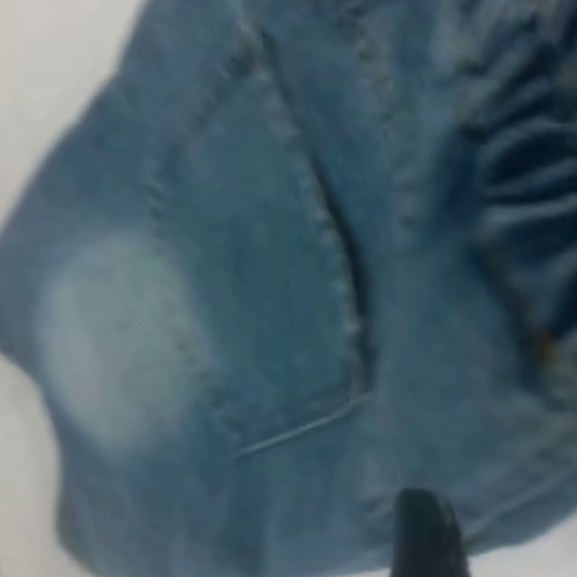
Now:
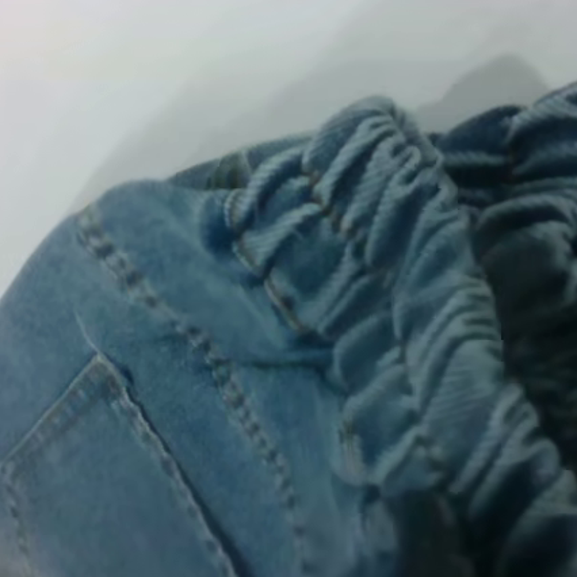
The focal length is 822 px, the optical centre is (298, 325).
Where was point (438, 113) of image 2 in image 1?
out of view
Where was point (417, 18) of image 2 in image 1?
out of view
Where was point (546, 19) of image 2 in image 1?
out of view
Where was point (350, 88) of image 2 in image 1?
out of view
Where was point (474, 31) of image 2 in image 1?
out of view
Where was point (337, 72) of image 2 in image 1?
out of view
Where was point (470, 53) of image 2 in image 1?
out of view
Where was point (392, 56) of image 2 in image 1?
out of view
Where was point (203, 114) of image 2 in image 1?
out of view
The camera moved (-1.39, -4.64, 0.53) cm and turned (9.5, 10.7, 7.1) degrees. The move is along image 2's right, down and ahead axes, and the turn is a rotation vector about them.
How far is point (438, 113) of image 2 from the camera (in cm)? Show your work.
Match in image 1: out of view, so can't triangulate
Depth by eye ≈ 17.2 cm
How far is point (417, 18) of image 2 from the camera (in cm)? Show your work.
Match in image 1: out of view, so can't triangulate
Depth by eye ≈ 16.9 cm
